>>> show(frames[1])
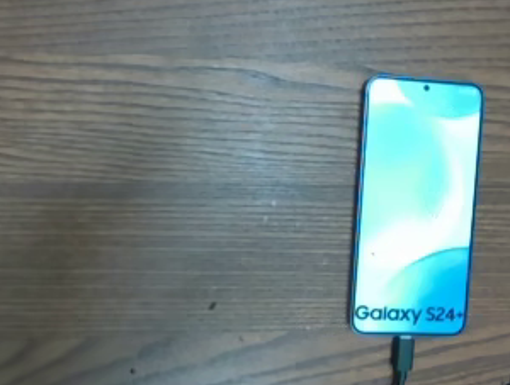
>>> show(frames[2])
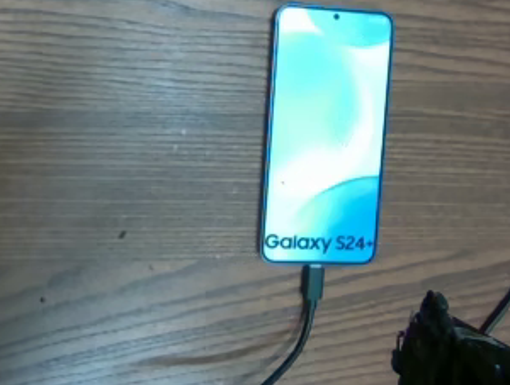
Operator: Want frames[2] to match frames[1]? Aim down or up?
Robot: Up
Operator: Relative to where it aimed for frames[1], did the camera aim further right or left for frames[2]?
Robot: Right
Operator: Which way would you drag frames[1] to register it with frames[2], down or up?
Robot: Up
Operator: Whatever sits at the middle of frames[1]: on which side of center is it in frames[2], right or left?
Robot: Left
